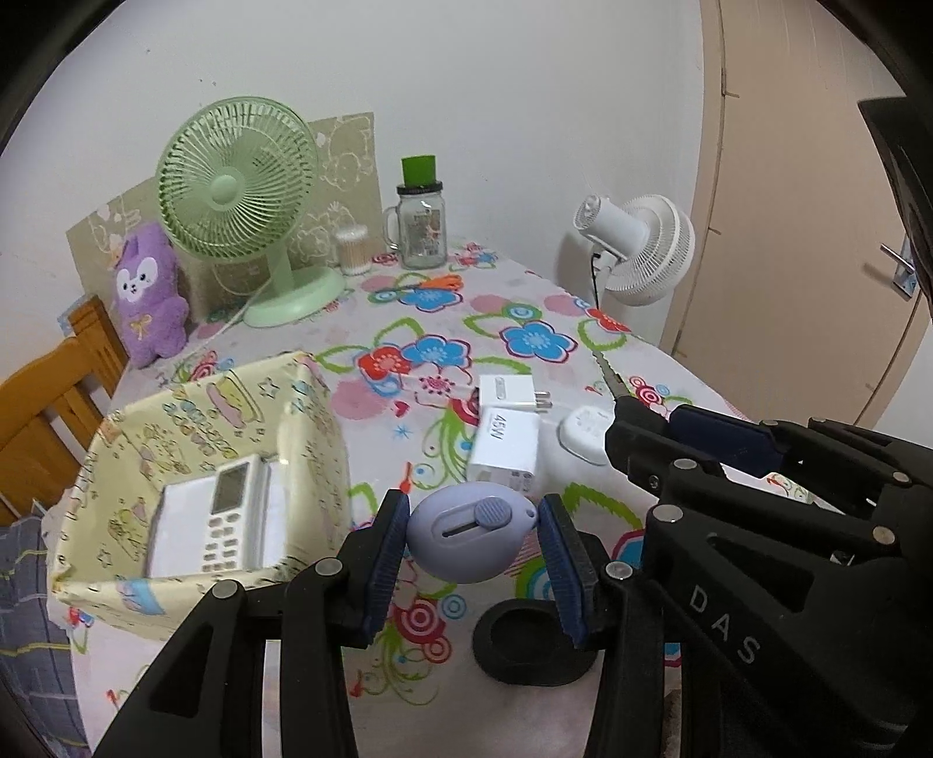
<question>To tow the green fan near 245,192 further from the centre of the photo, which side of it should the rope be tied to, left or right?</question>
<answer>left</answer>
<question>Using pixel coordinates with the origin at the top-left corner, does the cotton swab jar have a smaller x value than the white fan near 638,248?</question>
<answer>yes</answer>
<question>If a ripple spread out evenly in all directions from the camera, which object would it pass second, the white fan near 638,248 or the white remote?</question>
<answer>the white fan</answer>
<question>With only the camera's flash as light, would the cotton swab jar receive less flash light than the green fan near 245,192?</question>
<answer>yes</answer>
<question>Which side of the white fan near 638,248, left or right in the camera view, faces away from the green fan near 245,192?</question>
<answer>right</answer>
<question>Measuring in pixels up from the bottom edge of the photo, is the green fan near 245,192 at a greater height than the white remote?</question>
<answer>yes</answer>
